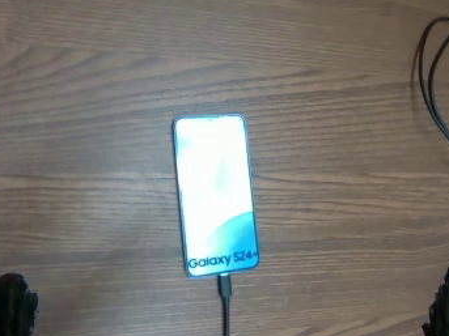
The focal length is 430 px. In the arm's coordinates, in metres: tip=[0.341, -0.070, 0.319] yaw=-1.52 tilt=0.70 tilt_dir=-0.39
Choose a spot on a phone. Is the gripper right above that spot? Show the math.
Phone: at (210, 135)
Spot straight below the gripper: (121, 236)
Gap right in the picture ~ 0.081 m
Gap up in the picture ~ 0.101 m
Picture right, in the arm's axes = (cos(yaw), sin(yaw)) = (cos(-1.52), sin(-1.52)) = (0.051, -0.999)
Picture up, in the arm's axes = (-sin(yaw), cos(yaw)) = (0.999, 0.051)
Move = gap right * picture right + gap up * picture up = 0.081 * (0.051, -0.999) + 0.101 * (0.999, 0.051) = (0.105, -0.076) m
Goal = tip + move = (0.341, -0.070) + (0.105, -0.076) = (0.446, -0.146) m
Length of the move = sqrt(0.105**2 + (-0.076)**2) = 0.130 m
Lined up (within 0.02 m)? 0.130 >= 0.02, so no
